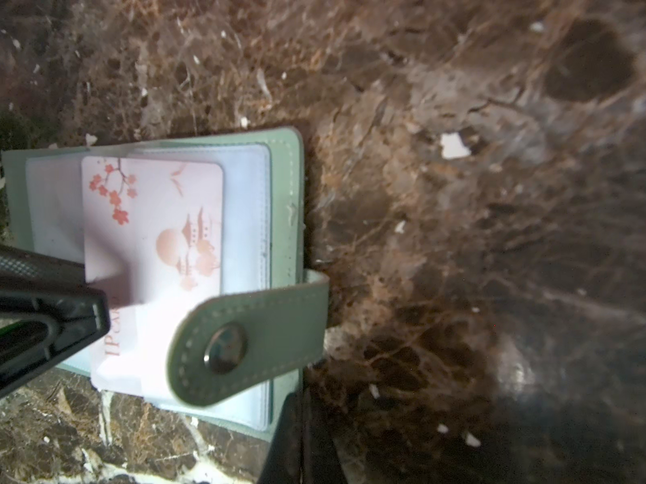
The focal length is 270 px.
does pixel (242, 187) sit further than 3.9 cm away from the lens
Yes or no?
Yes
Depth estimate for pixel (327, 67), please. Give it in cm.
~8.6 cm
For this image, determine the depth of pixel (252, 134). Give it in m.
~0.087 m
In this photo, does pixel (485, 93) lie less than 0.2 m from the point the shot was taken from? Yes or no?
Yes
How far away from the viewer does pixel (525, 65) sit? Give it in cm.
~7.3 cm
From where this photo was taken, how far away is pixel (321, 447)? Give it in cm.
~6.5 cm
